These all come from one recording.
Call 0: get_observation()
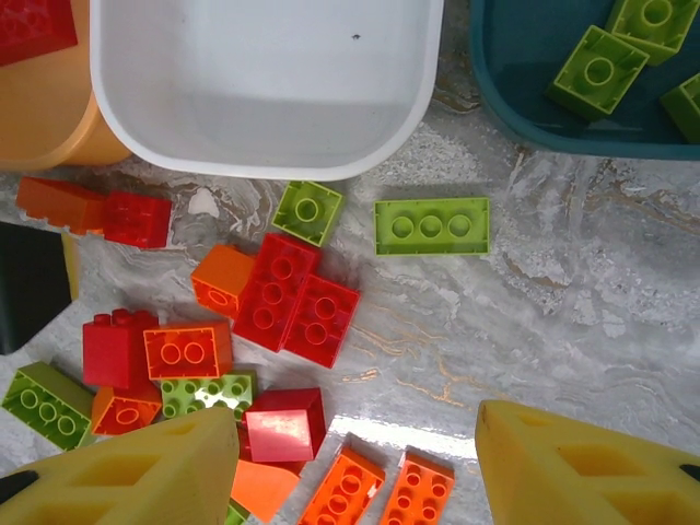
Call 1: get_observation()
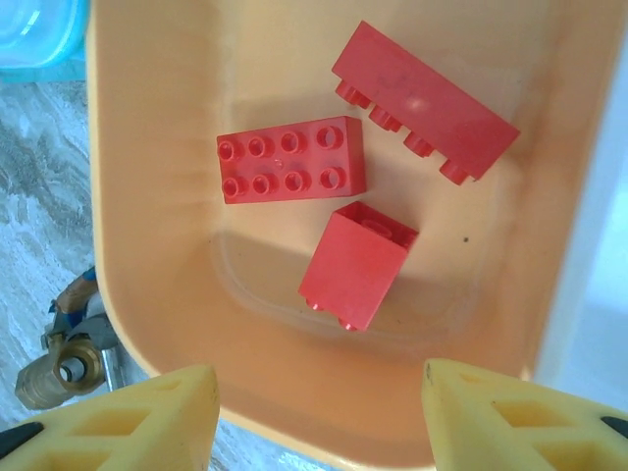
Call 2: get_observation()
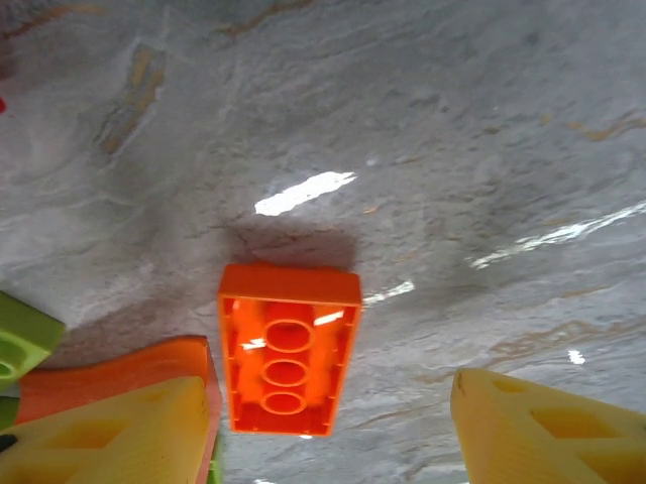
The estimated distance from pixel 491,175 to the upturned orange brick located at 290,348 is 6 cm.
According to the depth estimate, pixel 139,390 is 8 cm from the camera.
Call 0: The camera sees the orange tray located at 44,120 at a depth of 28 cm.
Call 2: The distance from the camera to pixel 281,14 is 6 cm.
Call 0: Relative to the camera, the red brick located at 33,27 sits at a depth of 26 cm.
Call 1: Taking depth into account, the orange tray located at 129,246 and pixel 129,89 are 6 cm apart.
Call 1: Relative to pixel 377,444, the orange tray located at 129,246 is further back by 3 cm.
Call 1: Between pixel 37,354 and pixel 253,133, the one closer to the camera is pixel 253,133.
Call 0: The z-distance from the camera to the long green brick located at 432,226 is 24 cm.
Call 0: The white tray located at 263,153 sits 26 cm from the camera.
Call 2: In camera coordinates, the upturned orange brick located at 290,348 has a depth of 10 cm.
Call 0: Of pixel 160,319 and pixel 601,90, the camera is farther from pixel 160,319.
